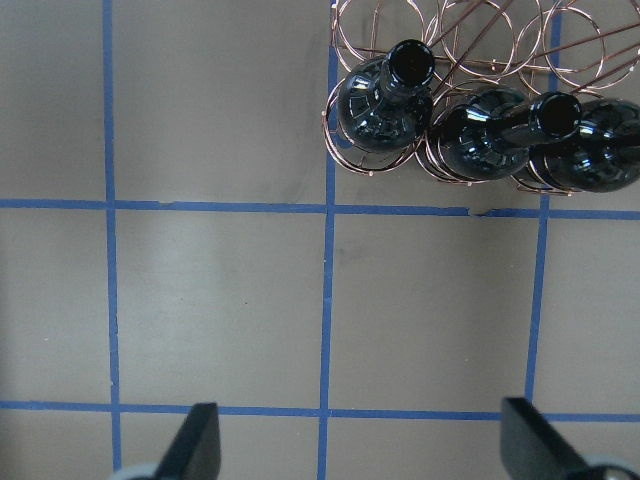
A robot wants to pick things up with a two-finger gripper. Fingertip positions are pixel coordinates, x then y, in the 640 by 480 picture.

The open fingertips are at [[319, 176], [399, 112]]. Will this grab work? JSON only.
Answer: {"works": false, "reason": "finger_hits_object"}

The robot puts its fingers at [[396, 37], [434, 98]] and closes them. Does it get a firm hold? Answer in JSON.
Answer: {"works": true}

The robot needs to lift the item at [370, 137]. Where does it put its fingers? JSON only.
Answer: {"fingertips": [[374, 46], [434, 103]]}

